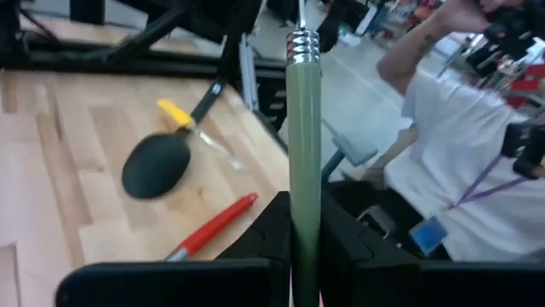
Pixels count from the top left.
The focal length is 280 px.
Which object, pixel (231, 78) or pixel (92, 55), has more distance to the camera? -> Farther: pixel (231, 78)
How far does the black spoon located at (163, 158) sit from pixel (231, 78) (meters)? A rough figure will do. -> Close to 0.28 m.
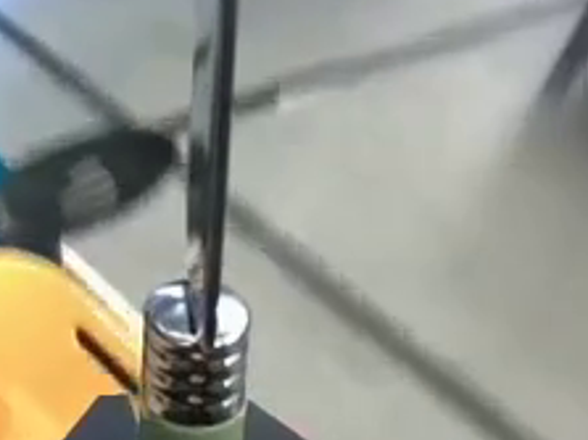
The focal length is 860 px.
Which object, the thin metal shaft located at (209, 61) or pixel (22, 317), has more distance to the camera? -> Farther: pixel (22, 317)
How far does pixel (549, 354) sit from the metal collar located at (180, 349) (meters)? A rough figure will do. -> Close to 1.98 m.
